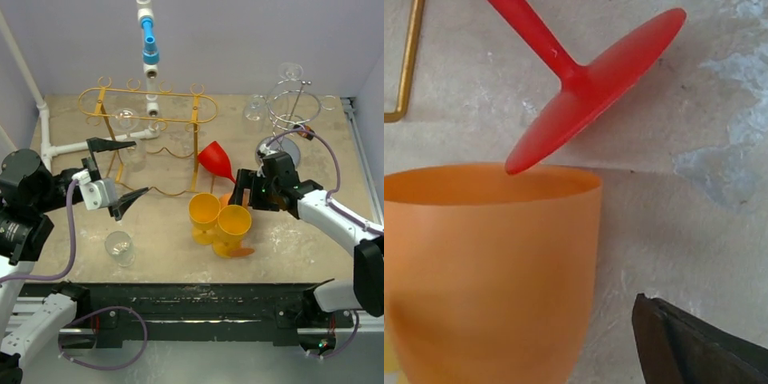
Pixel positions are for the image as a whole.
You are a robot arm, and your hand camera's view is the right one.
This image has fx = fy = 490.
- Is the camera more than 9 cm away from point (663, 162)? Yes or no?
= yes
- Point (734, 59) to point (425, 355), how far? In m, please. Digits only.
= 0.146
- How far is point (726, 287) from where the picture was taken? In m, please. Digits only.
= 0.198
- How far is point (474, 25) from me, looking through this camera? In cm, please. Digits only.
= 20.6
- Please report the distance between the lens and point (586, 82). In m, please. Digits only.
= 0.152
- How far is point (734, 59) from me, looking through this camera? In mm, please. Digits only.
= 183
